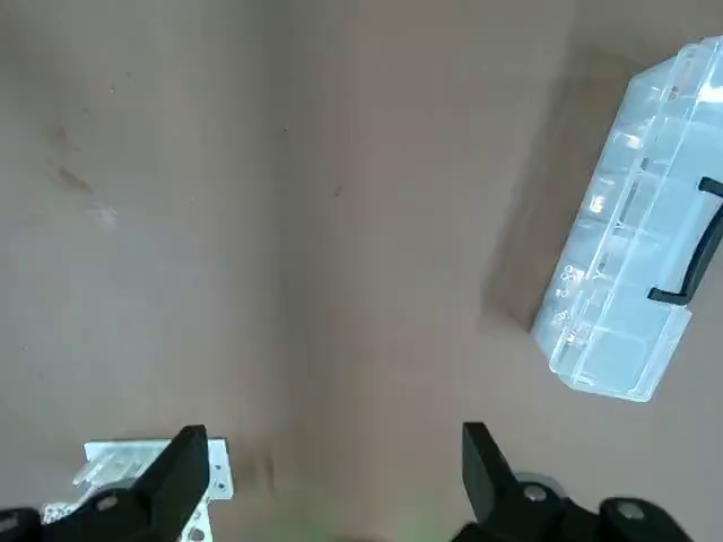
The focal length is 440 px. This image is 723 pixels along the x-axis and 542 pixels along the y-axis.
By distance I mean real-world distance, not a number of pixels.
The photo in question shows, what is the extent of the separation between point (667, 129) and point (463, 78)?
219 millimetres

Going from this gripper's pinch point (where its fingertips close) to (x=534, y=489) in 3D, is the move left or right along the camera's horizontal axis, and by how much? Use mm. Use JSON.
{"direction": "right", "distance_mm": 47}

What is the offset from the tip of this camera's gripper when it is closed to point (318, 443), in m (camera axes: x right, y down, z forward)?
(-0.058, 0.198, 0.491)

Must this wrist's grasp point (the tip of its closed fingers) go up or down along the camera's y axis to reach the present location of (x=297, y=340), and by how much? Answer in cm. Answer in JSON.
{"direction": "down", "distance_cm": 3.9}

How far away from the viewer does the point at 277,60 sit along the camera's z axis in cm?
52.1

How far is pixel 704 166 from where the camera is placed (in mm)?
452

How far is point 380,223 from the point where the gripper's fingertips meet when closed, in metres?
0.42

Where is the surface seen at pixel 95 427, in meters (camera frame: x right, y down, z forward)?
(-0.407, 0.235, 0.660)

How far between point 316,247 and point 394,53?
25.4cm

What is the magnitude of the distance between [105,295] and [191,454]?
0.57 meters

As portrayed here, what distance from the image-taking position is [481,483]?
0.376ft

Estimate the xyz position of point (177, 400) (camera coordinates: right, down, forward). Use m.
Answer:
(-0.273, 0.188, 0.642)

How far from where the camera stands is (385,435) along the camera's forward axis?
63.8 cm

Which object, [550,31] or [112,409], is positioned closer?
[550,31]

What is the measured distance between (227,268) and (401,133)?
287 millimetres

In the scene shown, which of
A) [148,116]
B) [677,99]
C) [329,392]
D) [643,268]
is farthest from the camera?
[329,392]

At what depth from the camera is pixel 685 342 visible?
580 millimetres

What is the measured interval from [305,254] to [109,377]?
1.155ft

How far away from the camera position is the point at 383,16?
0.50 m

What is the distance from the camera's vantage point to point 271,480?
667 millimetres

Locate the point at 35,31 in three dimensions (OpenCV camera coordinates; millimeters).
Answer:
(-396, -293, 527)

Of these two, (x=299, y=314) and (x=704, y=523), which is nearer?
(x=299, y=314)

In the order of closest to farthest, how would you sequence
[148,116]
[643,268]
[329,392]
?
[643,268], [148,116], [329,392]

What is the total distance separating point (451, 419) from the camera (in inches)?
24.66

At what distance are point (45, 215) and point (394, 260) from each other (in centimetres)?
47.2

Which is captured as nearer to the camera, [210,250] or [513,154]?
[513,154]

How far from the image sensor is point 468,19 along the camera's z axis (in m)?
0.50
